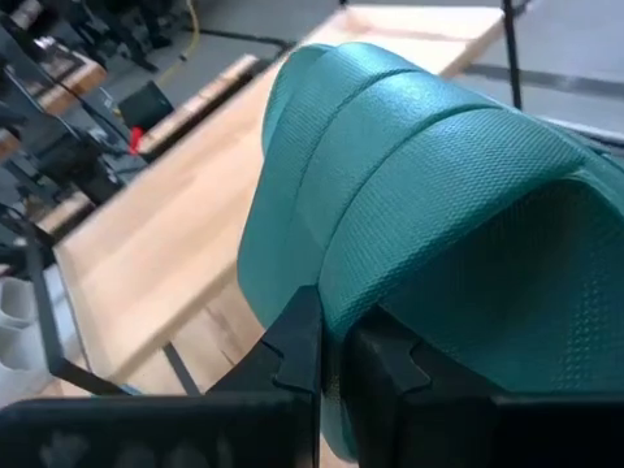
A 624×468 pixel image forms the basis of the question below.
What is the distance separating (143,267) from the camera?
12.33 inches

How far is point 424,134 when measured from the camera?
0.309 ft

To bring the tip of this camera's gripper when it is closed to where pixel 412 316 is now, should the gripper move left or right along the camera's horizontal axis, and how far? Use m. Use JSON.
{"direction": "right", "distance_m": 0.024}

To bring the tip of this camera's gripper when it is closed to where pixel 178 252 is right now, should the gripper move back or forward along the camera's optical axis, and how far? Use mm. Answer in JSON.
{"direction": "forward", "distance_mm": 198}

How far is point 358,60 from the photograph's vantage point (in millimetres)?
126

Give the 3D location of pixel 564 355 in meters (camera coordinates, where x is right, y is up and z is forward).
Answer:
(0.068, -0.033, 0.116)

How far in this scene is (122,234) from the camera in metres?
0.356

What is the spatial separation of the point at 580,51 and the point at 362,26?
1.794 meters

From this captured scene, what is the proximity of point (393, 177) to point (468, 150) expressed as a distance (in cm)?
1.6

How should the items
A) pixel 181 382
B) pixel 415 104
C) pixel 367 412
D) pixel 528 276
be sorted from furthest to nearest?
pixel 181 382, pixel 528 276, pixel 415 104, pixel 367 412

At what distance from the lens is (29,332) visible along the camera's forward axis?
53.5cm

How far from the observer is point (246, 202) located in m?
0.314

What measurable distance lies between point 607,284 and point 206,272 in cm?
22.7

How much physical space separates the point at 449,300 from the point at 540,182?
0.192 feet

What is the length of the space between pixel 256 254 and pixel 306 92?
0.053 m

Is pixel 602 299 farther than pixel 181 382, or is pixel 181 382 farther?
pixel 181 382

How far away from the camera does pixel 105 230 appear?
1.226ft

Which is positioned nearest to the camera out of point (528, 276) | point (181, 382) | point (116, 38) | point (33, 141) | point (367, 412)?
point (367, 412)

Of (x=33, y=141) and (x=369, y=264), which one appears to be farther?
(x=33, y=141)

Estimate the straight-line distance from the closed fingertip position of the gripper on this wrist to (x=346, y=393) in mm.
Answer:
24

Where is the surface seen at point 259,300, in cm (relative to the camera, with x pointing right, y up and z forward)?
(-1.8, -2.2, 14.1)

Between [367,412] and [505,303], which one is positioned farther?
[505,303]

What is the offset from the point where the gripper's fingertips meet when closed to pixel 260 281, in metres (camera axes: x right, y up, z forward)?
(-0.024, 0.002, 0.029)

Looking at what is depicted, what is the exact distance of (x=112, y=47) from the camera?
4065mm

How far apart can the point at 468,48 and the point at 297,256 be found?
0.925 ft

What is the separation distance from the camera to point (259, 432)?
0.118 ft

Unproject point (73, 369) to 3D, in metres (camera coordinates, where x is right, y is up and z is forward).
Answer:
(-0.137, -0.078, 0.237)
